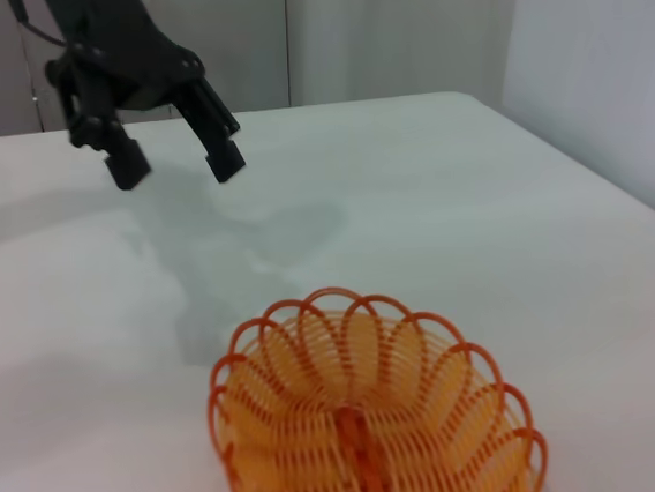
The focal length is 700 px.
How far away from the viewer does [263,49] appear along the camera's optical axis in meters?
1.778

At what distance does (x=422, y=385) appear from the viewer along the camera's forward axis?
0.363 m

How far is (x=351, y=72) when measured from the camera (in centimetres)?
140.2

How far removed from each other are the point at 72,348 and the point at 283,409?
15.7 centimetres

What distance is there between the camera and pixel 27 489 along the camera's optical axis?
1.128ft

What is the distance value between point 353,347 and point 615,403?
6.21 inches

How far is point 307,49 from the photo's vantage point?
1675 millimetres

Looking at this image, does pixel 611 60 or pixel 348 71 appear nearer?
pixel 611 60

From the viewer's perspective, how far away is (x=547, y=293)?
0.499 m

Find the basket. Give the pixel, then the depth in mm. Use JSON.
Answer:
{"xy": [371, 422], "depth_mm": 352}

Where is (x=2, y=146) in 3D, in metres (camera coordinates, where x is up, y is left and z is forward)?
(0.099, 0.320, 0.697)

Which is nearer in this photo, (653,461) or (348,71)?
(653,461)

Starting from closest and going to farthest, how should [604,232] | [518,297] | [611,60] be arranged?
[518,297], [604,232], [611,60]

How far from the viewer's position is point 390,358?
0.375 m

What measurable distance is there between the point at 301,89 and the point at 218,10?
0.271 meters

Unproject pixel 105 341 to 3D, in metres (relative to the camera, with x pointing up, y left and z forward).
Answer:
(-0.060, 0.139, 0.441)

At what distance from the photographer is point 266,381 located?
0.362 meters

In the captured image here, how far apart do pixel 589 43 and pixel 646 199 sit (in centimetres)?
16.8
